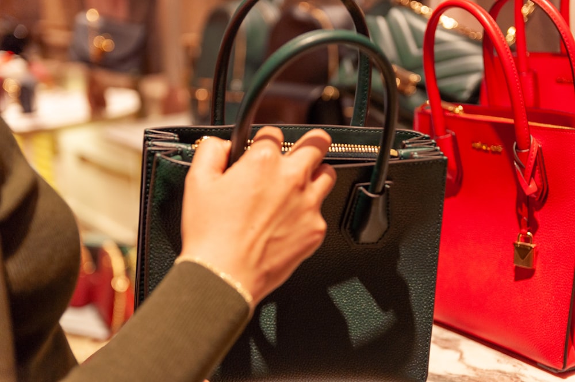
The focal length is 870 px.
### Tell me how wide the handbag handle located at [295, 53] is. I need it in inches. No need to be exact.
5 in

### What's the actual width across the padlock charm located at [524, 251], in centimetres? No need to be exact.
2 cm

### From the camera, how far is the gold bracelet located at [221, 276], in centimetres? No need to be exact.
58 cm

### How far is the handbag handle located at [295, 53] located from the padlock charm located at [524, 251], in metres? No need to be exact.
0.34 m

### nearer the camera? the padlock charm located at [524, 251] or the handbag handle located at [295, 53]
the handbag handle

